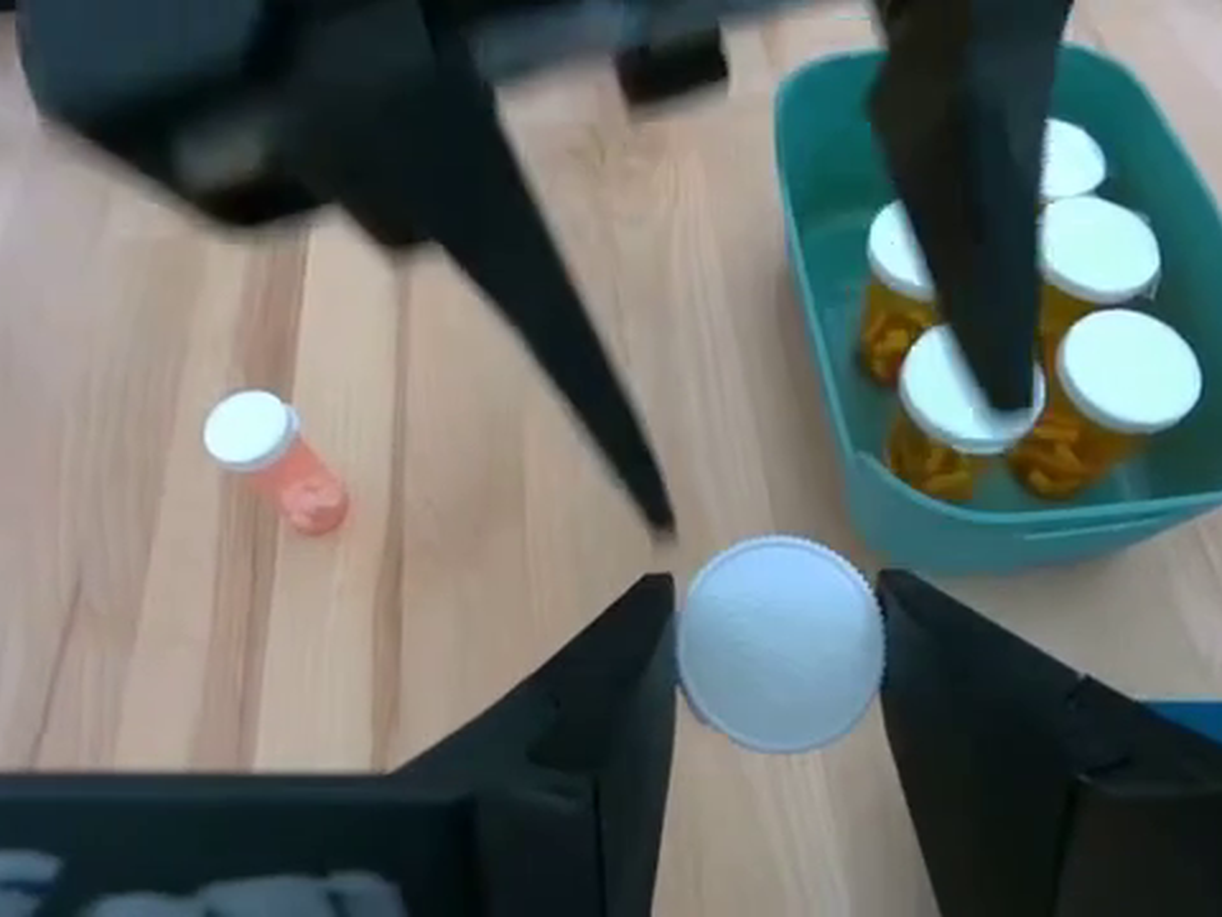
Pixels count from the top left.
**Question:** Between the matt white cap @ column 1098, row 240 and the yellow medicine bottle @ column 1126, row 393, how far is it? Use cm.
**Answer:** 6.4 centimetres

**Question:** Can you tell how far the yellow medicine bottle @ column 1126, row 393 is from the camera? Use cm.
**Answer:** 26.1 centimetres

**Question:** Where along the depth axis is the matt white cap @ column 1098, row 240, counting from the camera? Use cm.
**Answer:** 29.0 centimetres

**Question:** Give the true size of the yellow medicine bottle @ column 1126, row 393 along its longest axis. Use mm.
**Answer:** 70 millimetres

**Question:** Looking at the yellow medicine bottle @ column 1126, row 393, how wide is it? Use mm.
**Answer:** 41 millimetres

